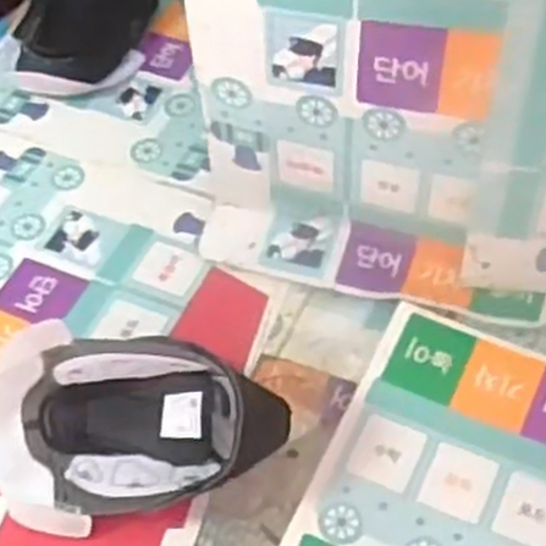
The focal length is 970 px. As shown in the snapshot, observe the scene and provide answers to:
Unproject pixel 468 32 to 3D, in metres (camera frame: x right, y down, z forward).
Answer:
(0.165, -0.203, 0.832)

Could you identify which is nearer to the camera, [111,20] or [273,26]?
[273,26]

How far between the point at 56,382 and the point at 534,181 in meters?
0.489

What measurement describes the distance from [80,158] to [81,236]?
0.429 ft

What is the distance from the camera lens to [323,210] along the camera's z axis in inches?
41.52

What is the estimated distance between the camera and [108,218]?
1.135m

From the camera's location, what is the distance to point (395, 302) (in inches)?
40.79

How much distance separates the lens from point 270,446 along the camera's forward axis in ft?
2.992

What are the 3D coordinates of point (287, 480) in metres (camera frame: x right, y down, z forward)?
(0.014, 0.197, 0.917)

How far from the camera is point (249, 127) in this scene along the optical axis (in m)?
0.980

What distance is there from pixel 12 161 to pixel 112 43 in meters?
0.209

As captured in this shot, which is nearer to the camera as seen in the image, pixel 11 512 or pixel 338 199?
pixel 11 512

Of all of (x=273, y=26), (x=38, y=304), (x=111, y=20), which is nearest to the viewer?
(x=273, y=26)

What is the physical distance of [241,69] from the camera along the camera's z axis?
0.918m

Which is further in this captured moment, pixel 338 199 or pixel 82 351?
pixel 338 199

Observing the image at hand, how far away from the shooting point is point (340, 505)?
885mm

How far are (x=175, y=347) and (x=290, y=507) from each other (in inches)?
7.39

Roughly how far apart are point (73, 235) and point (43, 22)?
0.961 ft

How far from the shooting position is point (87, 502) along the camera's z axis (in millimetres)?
888

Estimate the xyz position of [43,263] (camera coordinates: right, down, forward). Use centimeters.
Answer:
(-25.8, -1.1, 110.2)

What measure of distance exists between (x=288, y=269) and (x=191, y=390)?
20.4 centimetres

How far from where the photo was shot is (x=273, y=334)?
1.025 m

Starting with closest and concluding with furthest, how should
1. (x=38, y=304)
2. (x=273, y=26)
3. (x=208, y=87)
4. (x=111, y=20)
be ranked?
1. (x=273, y=26)
2. (x=208, y=87)
3. (x=38, y=304)
4. (x=111, y=20)
